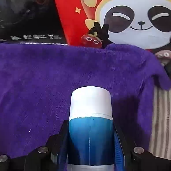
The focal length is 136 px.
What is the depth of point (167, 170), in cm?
6.4
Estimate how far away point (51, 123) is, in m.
0.160
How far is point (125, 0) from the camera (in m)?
0.128
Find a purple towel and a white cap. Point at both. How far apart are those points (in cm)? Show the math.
Purple towel: pixel (26, 90), depth ≈ 19.0 cm
White cap: pixel (91, 102), depth ≈ 10.0 cm
Offset across the image ≈ 9.8 cm
Depth offset = 19.0 − 10.0 = 9.0 cm
Total distance = √(offset across the image² + depth offset²) = √(9.8² + 9.0²) = 13.3 cm
